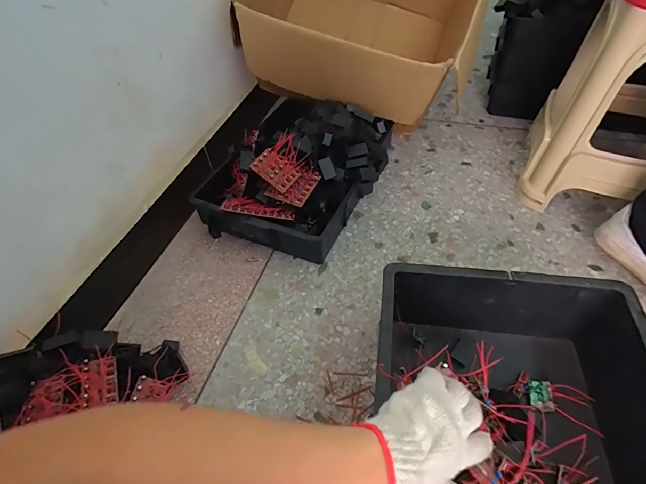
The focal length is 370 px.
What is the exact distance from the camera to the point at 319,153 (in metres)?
0.847

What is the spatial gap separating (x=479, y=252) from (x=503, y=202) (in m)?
0.195

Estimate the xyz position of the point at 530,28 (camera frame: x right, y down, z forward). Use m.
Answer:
(0.562, -0.579, 0.994)

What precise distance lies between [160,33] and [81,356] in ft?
2.283

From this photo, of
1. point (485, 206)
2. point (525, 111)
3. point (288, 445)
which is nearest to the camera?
point (288, 445)

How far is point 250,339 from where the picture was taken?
708 millimetres

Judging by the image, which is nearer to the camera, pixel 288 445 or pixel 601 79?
pixel 288 445

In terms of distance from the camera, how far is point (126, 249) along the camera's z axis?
75.1 cm

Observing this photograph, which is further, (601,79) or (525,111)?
(525,111)

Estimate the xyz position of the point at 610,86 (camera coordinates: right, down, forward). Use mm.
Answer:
(539, -293, 688)

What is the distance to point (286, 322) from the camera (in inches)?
28.74

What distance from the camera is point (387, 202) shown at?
0.945 metres

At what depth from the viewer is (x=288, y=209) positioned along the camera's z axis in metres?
0.818

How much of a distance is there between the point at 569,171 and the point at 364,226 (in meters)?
0.461

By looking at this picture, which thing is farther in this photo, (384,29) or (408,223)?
(384,29)

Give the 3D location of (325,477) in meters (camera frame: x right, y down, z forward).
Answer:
(0.002, 0.169, 0.262)

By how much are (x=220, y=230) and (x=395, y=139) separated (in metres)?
0.607

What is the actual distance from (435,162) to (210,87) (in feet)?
2.145

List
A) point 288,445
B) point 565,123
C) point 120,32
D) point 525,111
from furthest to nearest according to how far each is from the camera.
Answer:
point 525,111 > point 565,123 > point 120,32 > point 288,445

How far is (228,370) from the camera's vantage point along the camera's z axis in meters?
0.672

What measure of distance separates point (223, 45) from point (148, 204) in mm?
521

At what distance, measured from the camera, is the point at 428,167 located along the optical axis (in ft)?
3.390

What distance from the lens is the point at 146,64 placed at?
30.39 inches
